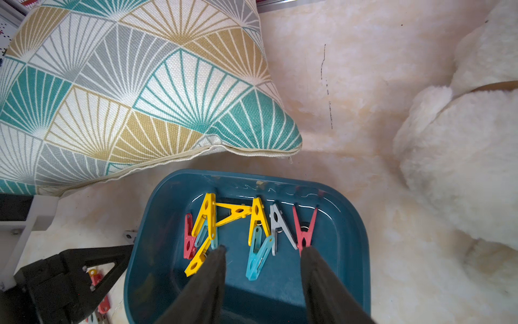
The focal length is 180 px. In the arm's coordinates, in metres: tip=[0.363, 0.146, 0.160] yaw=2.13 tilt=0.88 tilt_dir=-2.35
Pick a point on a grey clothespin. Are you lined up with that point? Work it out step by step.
Grey clothespin: pixel (278, 222)
Where the gripper would land if lowered vertically: (292, 249)
Gap right in the image ≈ -0.016 m
Gap up in the image ≈ 0.030 m
Image right, in the arm's axes = (cos(yaw), sin(yaw)) = (cos(2.13), sin(2.13)) = (-0.531, 0.848)
Image up, in the arm's axes = (-sin(yaw), cos(yaw)) = (-0.848, -0.531)
Move = gap right × image right + gap up × image up = -0.016 × (-0.531, 0.848) + 0.030 × (-0.848, -0.531) = (-0.017, -0.029) m
New position = tip + move = (0.363, 0.146) + (-0.017, -0.029) = (0.346, 0.117) m
Length of the move = √((-0.017)² + (-0.029)²) = 0.034 m
Lined up (within 0.02 m)? 0.034 ≥ 0.02, so no
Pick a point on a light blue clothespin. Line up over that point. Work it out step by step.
Light blue clothespin: pixel (259, 251)
Where the gripper would land if lowered vertically: (292, 249)
Gap right in the image ≈ -0.039 m
Gap up in the image ≈ -0.002 m
Image right, in the arm's axes = (cos(yaw), sin(yaw)) = (cos(2.13), sin(2.13)) = (-0.531, 0.848)
Image up, in the arm's axes = (-sin(yaw), cos(yaw)) = (-0.848, -0.531)
Move = gap right × image right + gap up × image up = -0.039 × (-0.531, 0.848) + (-0.002) × (-0.848, -0.531) = (0.022, -0.032) m
New position = tip + move = (0.363, 0.146) + (0.022, -0.032) = (0.385, 0.114) m
Length of the move = √(0.022² + (-0.032)²) = 0.039 m
Lined up before moving (within 0.02 m)? 0.039 ≥ 0.02, so no
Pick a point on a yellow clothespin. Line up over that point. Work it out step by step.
Yellow clothespin: pixel (202, 250)
Where the gripper would land if lowered vertically: (292, 249)
Gap right in the image ≈ -0.121 m
Gap up in the image ≈ -0.002 m
Image right, in the arm's axes = (cos(yaw), sin(yaw)) = (cos(2.13), sin(2.13)) = (-0.531, 0.848)
Image up, in the arm's axes = (-sin(yaw), cos(yaw)) = (-0.848, -0.531)
Move = gap right × image right + gap up × image up = -0.121 × (-0.531, 0.848) + (-0.002) × (-0.848, -0.531) = (0.066, -0.102) m
New position = tip + move = (0.363, 0.146) + (0.066, -0.102) = (0.429, 0.044) m
Length of the move = √(0.066² + (-0.102)²) = 0.121 m
Lined up before moving (within 0.02 m)? 0.121 ≥ 0.02, so no
